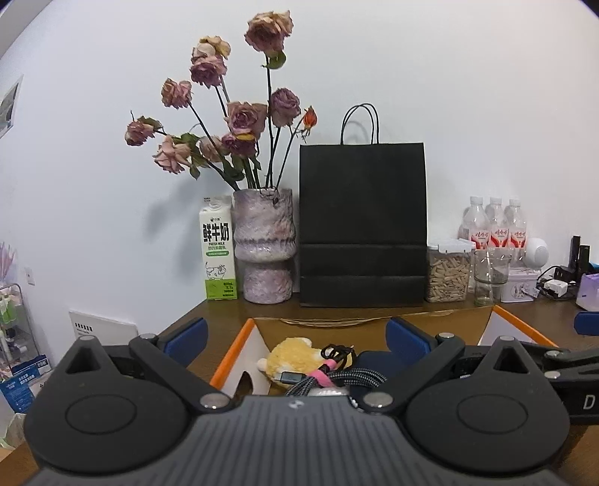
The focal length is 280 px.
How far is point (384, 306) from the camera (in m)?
0.541
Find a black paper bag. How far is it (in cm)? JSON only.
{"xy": [362, 228], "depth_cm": 53.5}
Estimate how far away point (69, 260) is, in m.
0.836
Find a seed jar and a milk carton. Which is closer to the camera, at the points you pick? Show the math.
Seed jar: at (449, 273), depth ~ 51.9 cm
Milk carton: at (219, 250), depth ~ 60.5 cm
Depths: 51.9 < 60.5
Closer: seed jar
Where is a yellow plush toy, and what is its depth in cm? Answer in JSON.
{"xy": [295, 353], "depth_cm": 27.8}
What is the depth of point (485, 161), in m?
0.558
